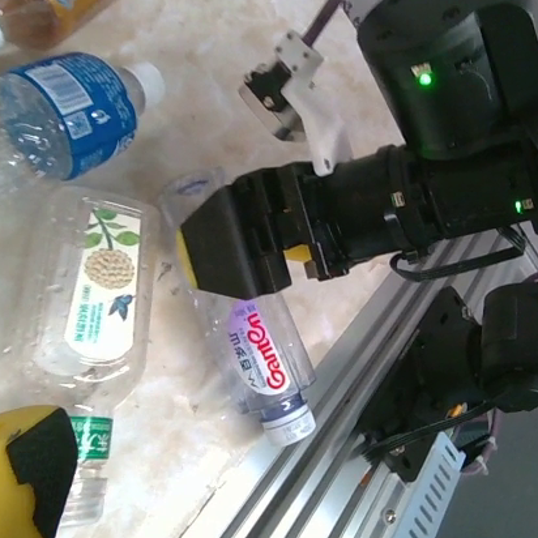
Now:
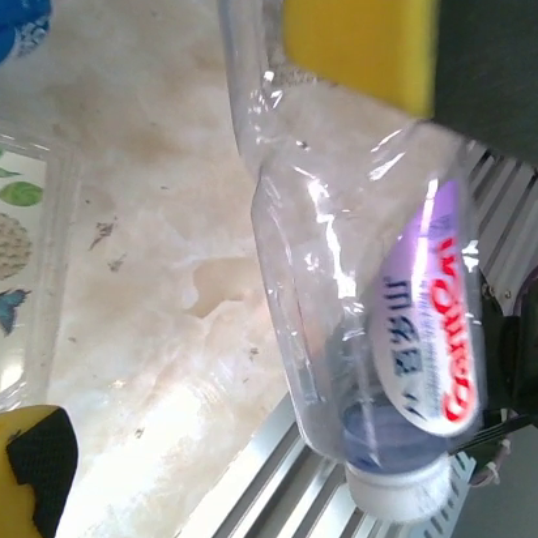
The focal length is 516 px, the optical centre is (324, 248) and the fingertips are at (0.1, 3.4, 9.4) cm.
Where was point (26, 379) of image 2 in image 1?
[134, 349]
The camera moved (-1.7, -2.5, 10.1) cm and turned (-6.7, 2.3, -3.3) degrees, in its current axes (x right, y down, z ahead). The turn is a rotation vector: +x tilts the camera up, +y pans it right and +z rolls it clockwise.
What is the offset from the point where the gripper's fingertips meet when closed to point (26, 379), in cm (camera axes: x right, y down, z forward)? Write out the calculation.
In image 1: (134, 349)
Lens distortion: small
Corrected for the turn = (134, 349) rotated by (6.7, -2.3, 3.3) degrees = (109, 277)
Disparity in y = 277 - 379 = -102 px
Pixels from centre = 277 - 248 = 29 px
Depth = (focal length · move down - pixels from centre · move ahead) / disparity = (516 · (-2.5) - 29 · 10.1) / (-102) = (-1290 - 292.9) / (-102) = -1582.9 / (-102) = 15.5 cm
Right of the camera ≈ -9.1 cm
Down from the camera ≈ 4.0 cm
Offset = (right, down, depth) - fingertips = (-9.1, 4.0, 15.5) - (0.1, 3.4, 9.4) = (-9.2, 0.6, 6.1) cm
Between the fingers? no
